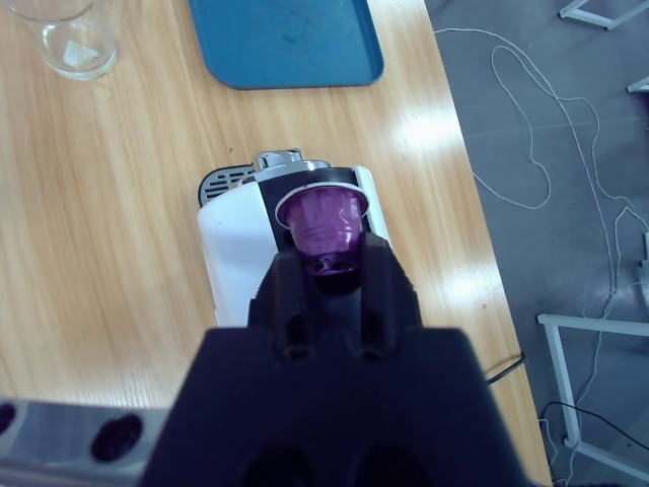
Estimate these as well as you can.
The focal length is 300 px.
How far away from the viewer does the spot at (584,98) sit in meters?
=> 2.07 m
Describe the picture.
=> A black gripper holds a purple capsule above a white and black coffee machine on a wooden table, with a blue tray and a clear glass nearby and cables on the grey floor.
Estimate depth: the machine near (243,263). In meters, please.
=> 0.14 m
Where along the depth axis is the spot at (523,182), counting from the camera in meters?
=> 1.73 m
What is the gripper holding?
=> The gripper is holding a purple coffee capsule.
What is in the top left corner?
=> A clear glass
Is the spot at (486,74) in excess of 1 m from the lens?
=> yes
